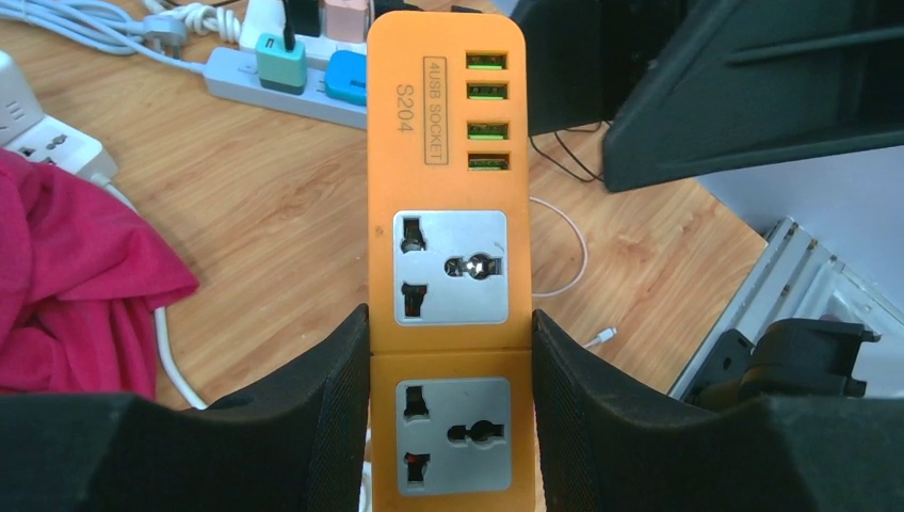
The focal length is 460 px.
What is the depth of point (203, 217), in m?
0.399
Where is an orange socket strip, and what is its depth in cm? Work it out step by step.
Position in the image: (447, 74)
Edge pixels: (369, 263), (529, 259)
Span in pixels = √((529 − 369)² + (263 − 259)²) = 160 px
Real span ≈ 4.7 cm
Depth = focal length × real span ÷ span in pixels = 460 × 4.7 ÷ 160 = 13.5 cm
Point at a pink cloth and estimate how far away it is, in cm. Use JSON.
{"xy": [92, 271], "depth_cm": 30.1}
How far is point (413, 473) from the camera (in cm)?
13.2
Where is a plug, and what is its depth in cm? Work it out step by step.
Position in the image: (280, 63)
Edge pixels: (280, 35), (280, 91)
Span in pixels = 91 − 35 = 56 px
Real span ≈ 4.9 cm
Depth = focal length × real span ÷ span in pixels = 460 × 4.9 ÷ 56 = 40.2 cm
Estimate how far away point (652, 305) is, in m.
0.472
